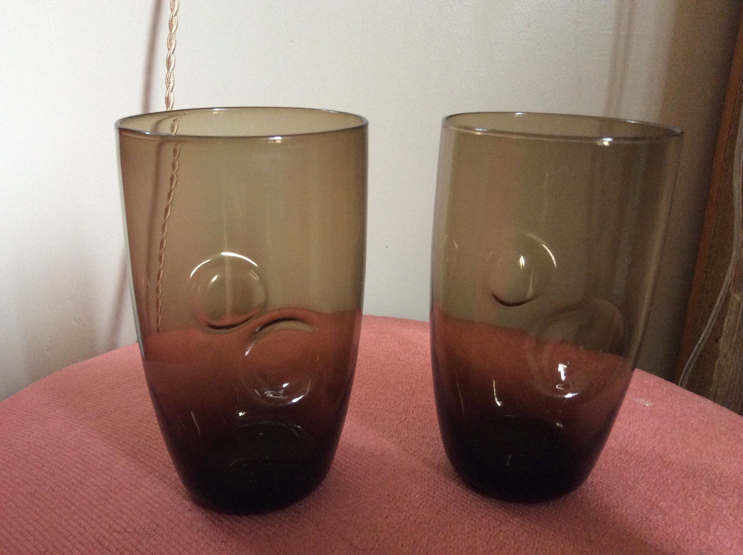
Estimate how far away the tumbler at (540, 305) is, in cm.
24.1
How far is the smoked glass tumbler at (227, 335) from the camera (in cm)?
23.5
